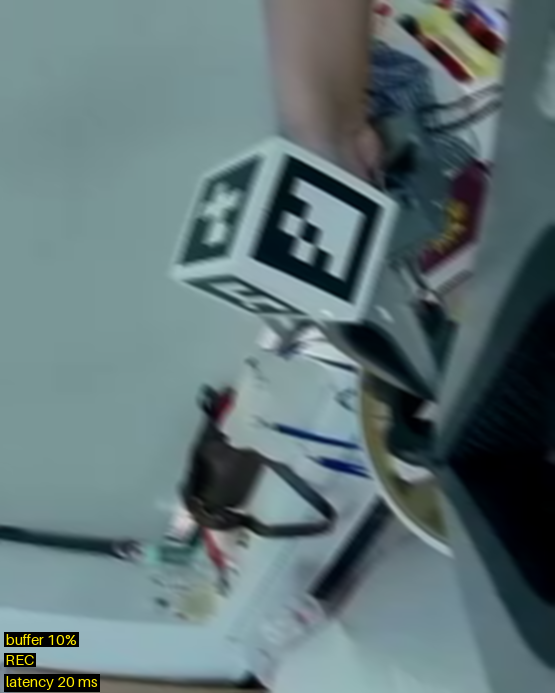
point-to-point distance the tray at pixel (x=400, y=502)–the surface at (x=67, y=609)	937 mm.
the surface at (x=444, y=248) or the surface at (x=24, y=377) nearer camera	The surface at (x=444, y=248).
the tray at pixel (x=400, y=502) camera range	519 mm.
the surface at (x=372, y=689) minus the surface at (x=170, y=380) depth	-543 mm.
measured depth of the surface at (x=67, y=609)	792 mm.
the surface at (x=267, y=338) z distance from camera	1016 mm.
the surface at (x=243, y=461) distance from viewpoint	972 mm.
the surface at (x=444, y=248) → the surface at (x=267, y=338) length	532 mm.
